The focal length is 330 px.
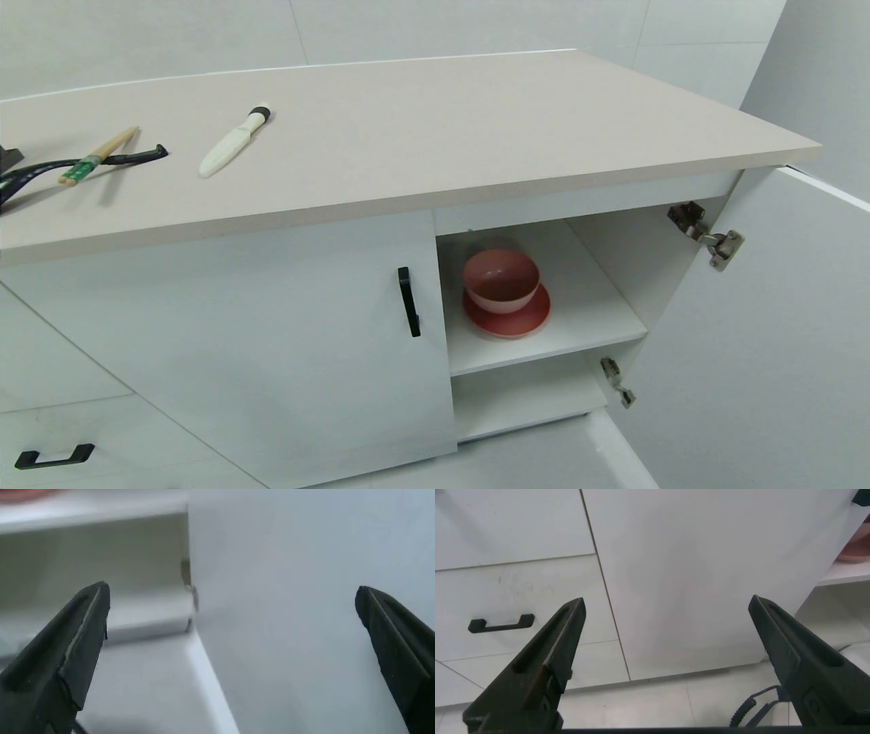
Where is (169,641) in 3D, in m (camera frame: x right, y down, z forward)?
(-0.115, 0.071, 0.770)

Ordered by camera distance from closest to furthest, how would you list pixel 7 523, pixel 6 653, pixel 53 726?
1. pixel 53 726
2. pixel 7 523
3. pixel 6 653

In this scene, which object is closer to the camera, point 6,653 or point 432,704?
point 432,704

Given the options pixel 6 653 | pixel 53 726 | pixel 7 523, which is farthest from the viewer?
pixel 6 653

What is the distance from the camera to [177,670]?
2.406 ft

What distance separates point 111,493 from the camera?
0.45 m

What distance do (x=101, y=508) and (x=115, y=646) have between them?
39.8 cm

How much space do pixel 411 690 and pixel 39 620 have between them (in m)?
0.69

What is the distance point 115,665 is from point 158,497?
1.398 feet

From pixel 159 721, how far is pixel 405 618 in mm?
642

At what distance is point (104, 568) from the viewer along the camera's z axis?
0.71 metres

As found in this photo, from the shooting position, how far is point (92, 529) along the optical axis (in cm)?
75.1

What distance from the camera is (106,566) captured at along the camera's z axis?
70.8 centimetres

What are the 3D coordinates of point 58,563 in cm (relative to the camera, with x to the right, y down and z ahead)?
(-35.4, -10.7, 70.9)

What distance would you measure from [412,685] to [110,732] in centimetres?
67.0

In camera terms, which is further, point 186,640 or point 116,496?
point 186,640

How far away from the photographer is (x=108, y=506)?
43.9 cm

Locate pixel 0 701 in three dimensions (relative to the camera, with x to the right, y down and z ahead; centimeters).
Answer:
(-4.8, 2.0, 7.1)

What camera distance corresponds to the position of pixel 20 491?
17.01 inches

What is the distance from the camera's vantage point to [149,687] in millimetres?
710

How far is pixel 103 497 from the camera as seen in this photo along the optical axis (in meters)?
0.45

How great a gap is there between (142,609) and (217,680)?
221mm

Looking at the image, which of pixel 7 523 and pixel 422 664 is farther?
pixel 7 523
